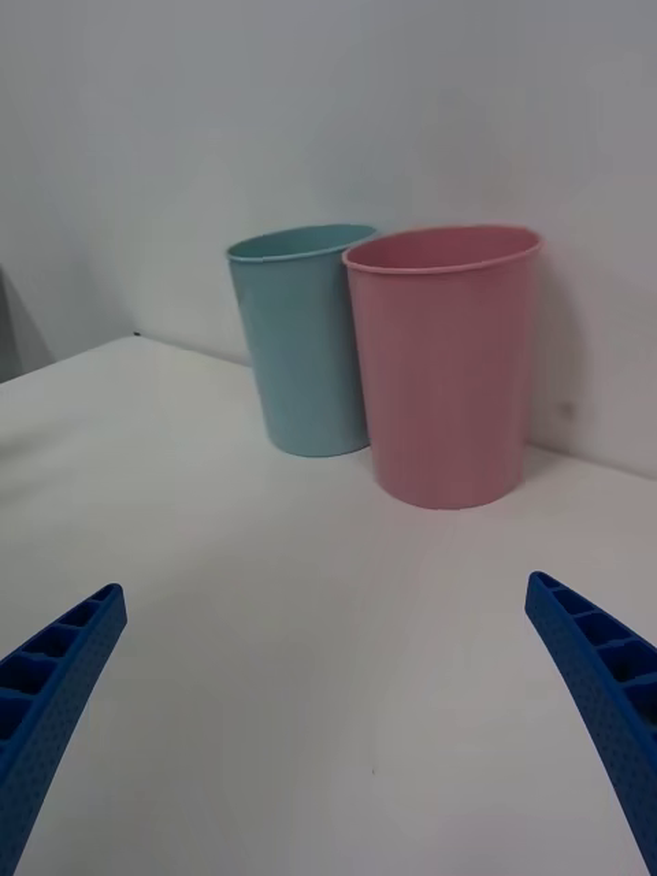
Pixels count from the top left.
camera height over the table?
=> Approx. 31.9 cm
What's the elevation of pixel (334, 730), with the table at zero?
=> Approx. 0.0 cm
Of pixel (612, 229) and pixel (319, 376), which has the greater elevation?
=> Pixel (612, 229)
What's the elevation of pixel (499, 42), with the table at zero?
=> Approx. 36.6 cm
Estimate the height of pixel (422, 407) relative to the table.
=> Approx. 10.6 cm
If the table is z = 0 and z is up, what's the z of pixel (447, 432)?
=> Approx. 8.2 cm
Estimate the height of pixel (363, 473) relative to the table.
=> Approx. 0.0 cm
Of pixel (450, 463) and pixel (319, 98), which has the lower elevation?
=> Pixel (450, 463)
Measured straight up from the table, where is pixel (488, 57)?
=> Approx. 35.7 cm
